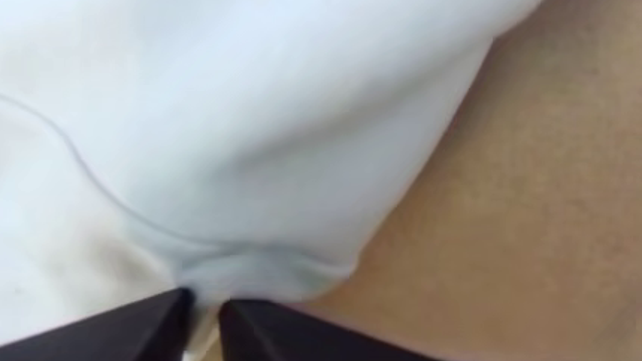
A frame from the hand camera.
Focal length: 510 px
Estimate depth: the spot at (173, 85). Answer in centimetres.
~8.4 cm.
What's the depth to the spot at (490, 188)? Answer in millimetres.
~93 mm.
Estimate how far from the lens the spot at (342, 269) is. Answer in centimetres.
~9.9 cm.
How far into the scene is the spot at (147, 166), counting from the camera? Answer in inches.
~3.5 in.
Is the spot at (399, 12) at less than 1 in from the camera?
No.
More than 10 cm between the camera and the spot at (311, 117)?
No.
